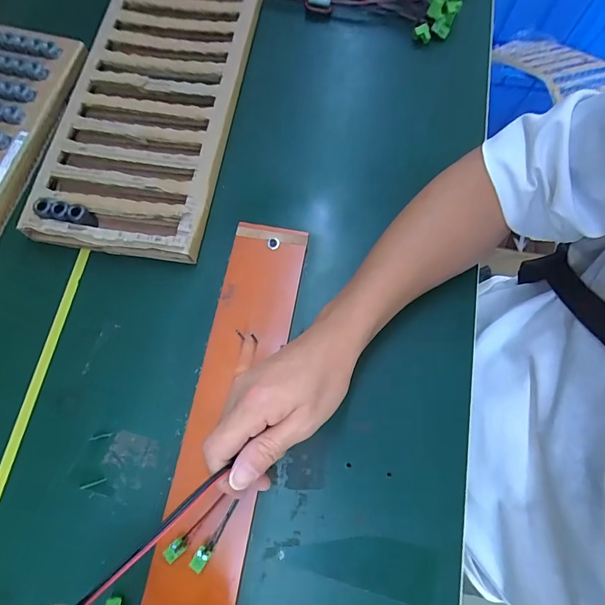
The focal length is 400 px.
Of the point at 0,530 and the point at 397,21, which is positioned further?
the point at 397,21

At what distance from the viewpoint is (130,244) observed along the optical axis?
38.7 centimetres

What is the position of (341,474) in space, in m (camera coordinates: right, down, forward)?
(0.033, 0.149, 0.338)

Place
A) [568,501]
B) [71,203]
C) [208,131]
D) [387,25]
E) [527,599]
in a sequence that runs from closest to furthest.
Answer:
[568,501], [527,599], [71,203], [208,131], [387,25]

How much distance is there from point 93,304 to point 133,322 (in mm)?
45

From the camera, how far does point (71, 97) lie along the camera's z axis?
0.458 metres

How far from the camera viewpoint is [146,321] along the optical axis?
0.384 m

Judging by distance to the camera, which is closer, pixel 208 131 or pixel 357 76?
pixel 208 131

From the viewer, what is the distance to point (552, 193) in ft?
1.003

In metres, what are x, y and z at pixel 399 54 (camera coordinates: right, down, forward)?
(0.112, -0.286, 0.468)

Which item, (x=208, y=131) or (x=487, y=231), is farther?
(x=208, y=131)

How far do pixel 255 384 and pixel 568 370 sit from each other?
0.234 meters

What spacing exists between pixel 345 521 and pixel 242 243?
0.270 m

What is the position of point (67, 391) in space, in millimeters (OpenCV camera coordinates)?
(-220, 84, 366)

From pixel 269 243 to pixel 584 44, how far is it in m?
1.069

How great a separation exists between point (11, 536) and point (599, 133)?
54.4 cm

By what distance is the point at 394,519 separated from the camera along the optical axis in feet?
1.062

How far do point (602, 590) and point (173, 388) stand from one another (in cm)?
32.9

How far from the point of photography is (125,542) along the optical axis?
1.048 feet

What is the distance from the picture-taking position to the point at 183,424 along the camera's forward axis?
35.1 cm

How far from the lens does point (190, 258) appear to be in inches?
15.31

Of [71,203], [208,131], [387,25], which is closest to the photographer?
[71,203]

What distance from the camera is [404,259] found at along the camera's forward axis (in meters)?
0.320
